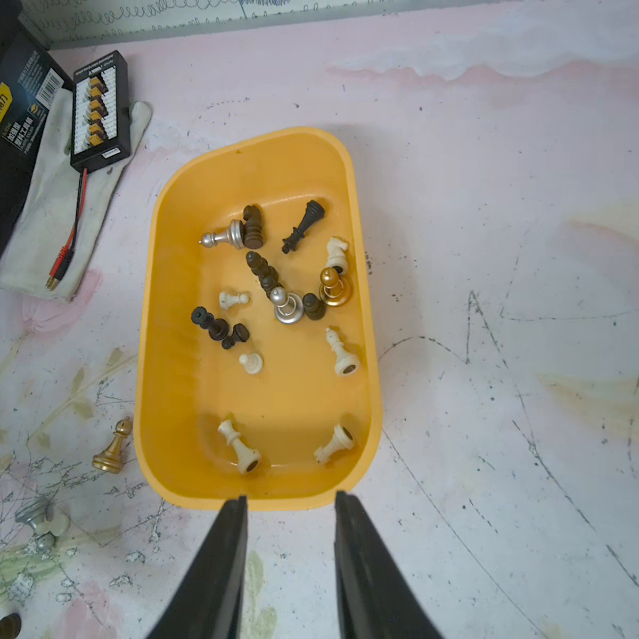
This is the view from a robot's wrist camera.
Q: If the gold pawn at pixel [107, 460] were shoved sideways into the small white pawn at pixel [249, 456], which side of the gold pawn at pixel [107, 460] would take the hit, right or left, as the camera sees it?
Options: left | right
A: right
Q: Is it false that the gold pawn at pixel [107, 460] sits left of the photo's centre?
Options: no | yes
A: no
Q: Scanning this photo from top to bottom, which do you reach first, the dark pawn at pixel [313, 304] or the small white pawn at pixel [249, 456]?
Options: the dark pawn | the small white pawn
A: the dark pawn
